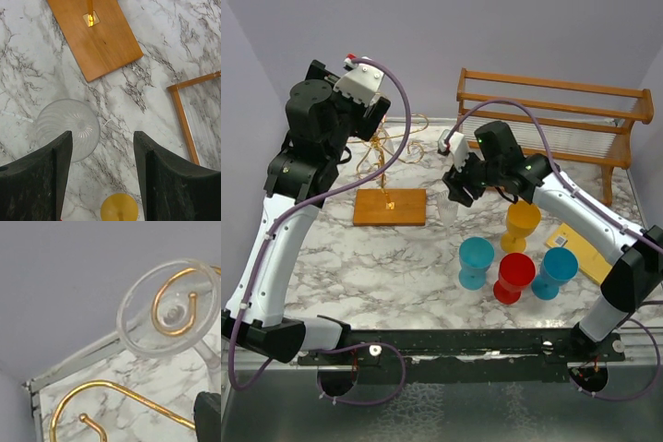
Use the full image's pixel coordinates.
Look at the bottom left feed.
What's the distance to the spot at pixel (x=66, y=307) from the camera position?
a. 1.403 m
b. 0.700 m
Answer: b.
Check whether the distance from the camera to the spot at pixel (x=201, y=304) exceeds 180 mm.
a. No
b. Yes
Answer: b.
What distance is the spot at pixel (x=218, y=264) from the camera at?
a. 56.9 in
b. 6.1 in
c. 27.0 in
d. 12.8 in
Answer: c.
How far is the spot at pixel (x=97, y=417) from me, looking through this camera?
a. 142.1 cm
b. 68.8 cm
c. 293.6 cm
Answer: b.
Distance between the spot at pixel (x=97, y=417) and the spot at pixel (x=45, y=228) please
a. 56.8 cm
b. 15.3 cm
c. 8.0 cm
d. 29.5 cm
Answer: d.
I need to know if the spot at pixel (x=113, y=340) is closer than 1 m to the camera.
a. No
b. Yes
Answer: b.
